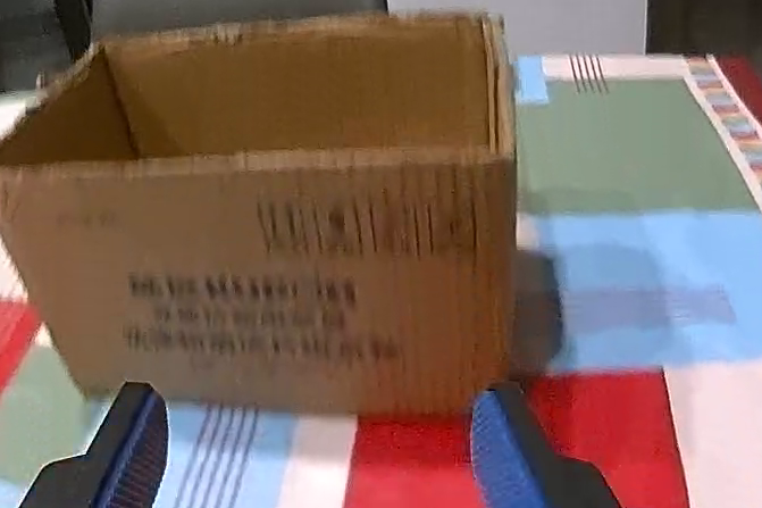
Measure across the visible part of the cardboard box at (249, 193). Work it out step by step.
True size: about 20.4 cm
Edge pixels: (249, 25), (249, 404)
Apparent size = 404 - 25 = 379 px
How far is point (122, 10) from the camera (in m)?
0.81
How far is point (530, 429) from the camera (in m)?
0.10
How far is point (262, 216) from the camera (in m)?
0.27
